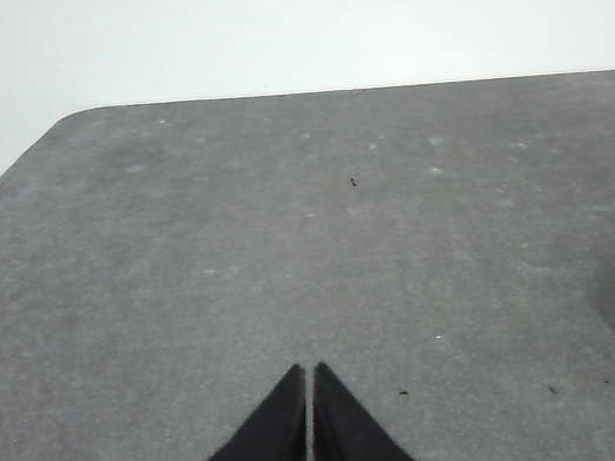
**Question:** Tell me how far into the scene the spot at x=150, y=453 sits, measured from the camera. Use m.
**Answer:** Around 0.243 meters.

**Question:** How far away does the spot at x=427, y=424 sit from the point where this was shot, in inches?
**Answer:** Estimated at 9.7 inches.

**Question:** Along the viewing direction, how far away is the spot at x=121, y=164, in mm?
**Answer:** It's about 535 millimeters away.

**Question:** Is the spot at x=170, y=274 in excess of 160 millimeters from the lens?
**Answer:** yes

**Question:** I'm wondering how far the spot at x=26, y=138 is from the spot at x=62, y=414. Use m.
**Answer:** Somewhere around 0.548 meters.

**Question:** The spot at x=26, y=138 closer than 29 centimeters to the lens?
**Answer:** no

